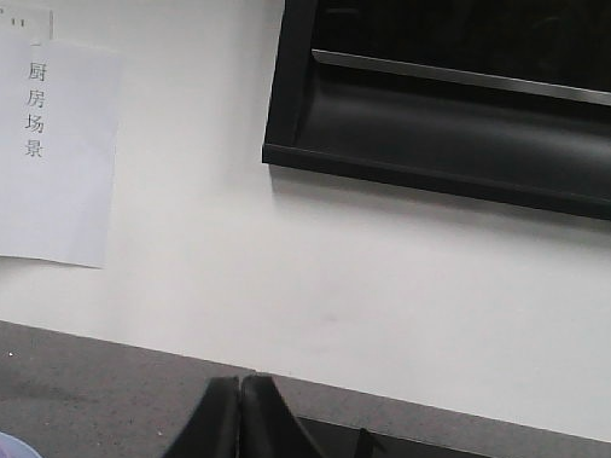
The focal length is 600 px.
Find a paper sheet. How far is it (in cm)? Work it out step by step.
Position in the image: (31, 108)
Edge pixels: (24, 257), (37, 46)
Apparent span = sqrt((37 - 24)**2 + (257 - 46)**2) = 211 px
True span ~ 27.8 cm
Distance = focal length * true span / apparent span = 600 * 27.8 / 211 = 79.1 cm
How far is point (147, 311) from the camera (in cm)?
85.5
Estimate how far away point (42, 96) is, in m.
0.759
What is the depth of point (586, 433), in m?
0.825
